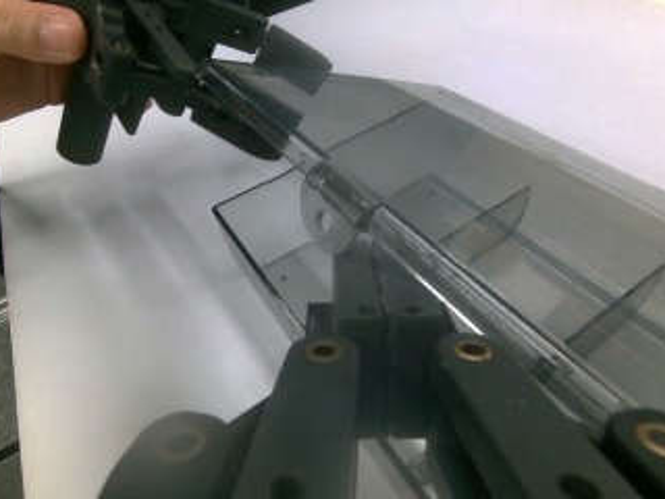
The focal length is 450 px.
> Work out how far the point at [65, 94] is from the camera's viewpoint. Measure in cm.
24.1
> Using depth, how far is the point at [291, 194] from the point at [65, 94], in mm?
145
